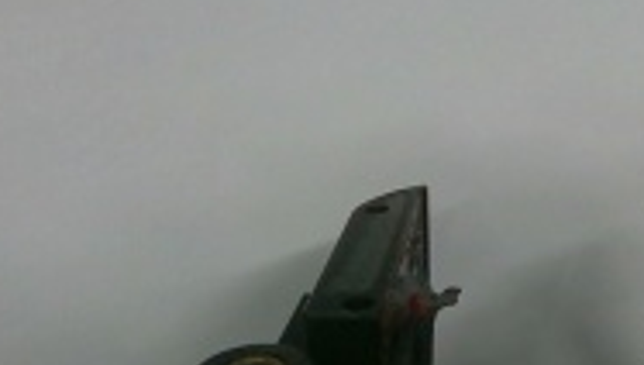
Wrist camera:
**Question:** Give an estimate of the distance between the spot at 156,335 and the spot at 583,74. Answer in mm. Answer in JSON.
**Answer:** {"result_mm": 92}

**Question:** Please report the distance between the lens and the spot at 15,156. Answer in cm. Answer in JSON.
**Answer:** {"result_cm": 14.2}

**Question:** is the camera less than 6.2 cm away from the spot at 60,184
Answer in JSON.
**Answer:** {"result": false}

